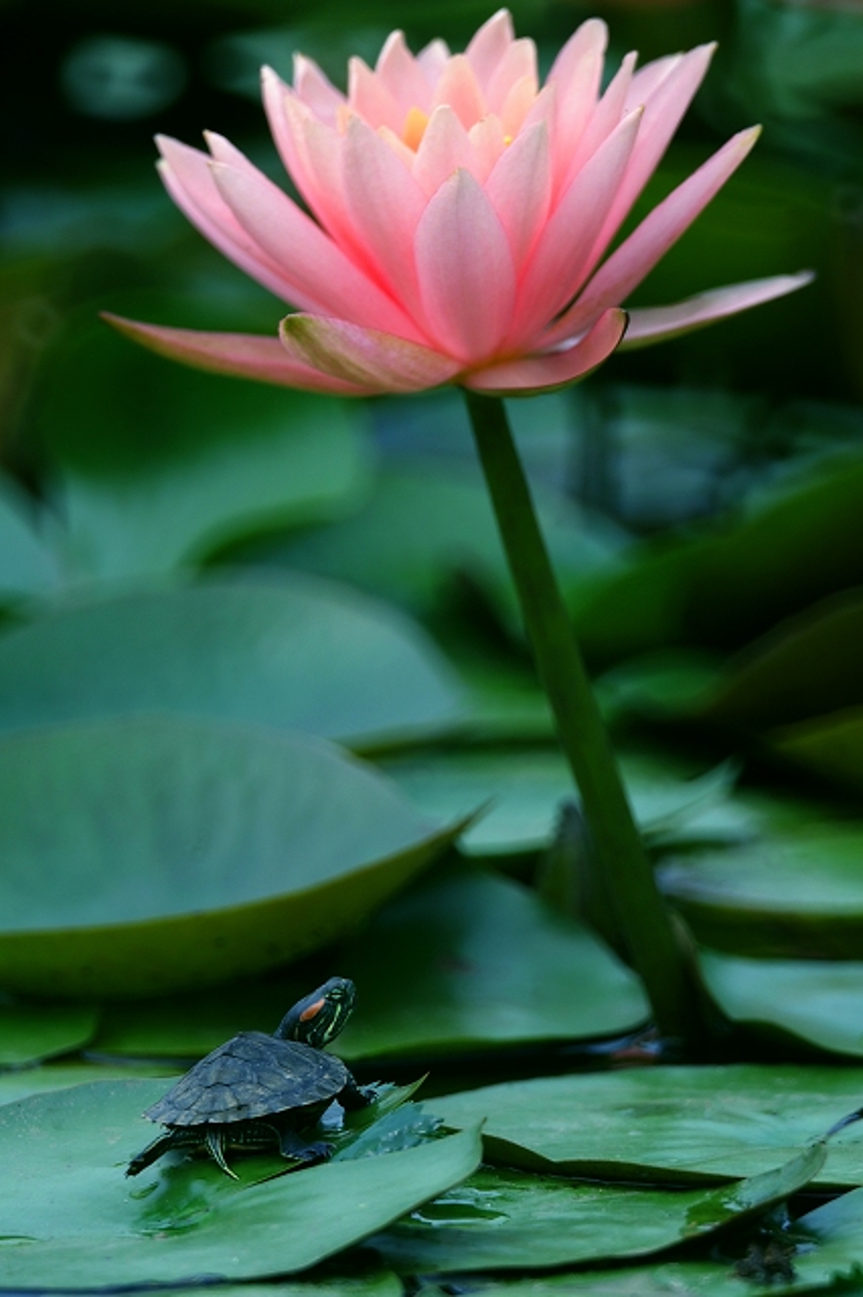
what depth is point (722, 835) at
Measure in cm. ~55.8 cm
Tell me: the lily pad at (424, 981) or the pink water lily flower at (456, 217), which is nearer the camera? The pink water lily flower
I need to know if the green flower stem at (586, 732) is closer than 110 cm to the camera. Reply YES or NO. YES
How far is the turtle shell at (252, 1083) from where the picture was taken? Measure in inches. ~15.6 in
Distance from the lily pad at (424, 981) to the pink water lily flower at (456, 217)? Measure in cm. ~17.4 cm
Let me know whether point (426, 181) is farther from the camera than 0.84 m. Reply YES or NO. NO
